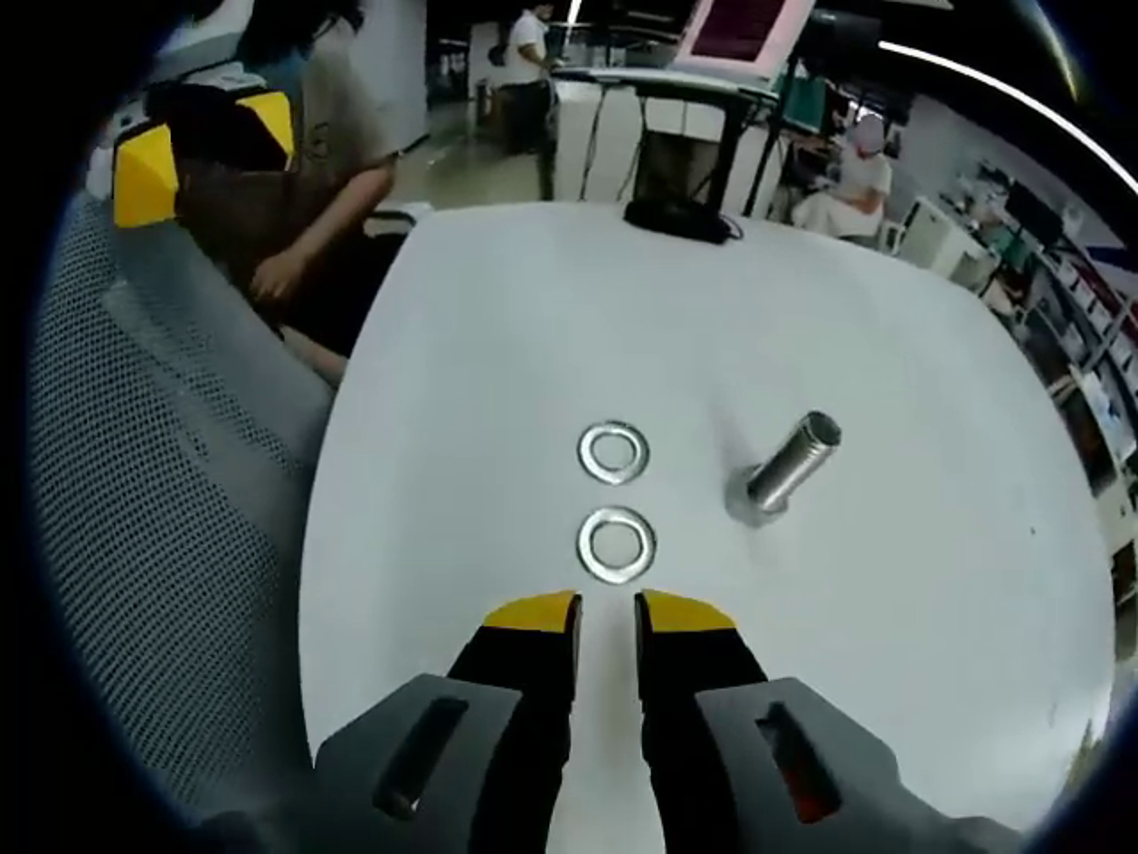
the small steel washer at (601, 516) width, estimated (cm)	3.5
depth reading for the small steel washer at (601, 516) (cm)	17.2
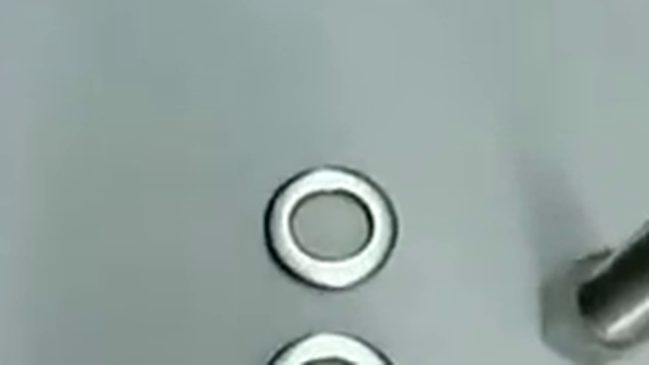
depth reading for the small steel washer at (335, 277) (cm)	15.5
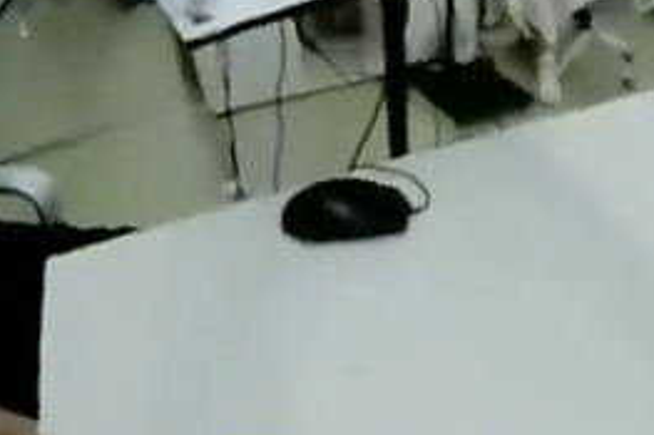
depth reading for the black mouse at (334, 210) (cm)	45.0
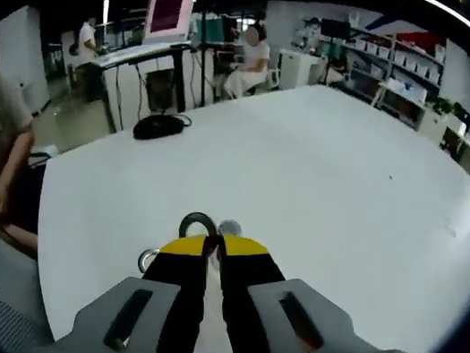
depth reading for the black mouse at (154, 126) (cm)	39.3
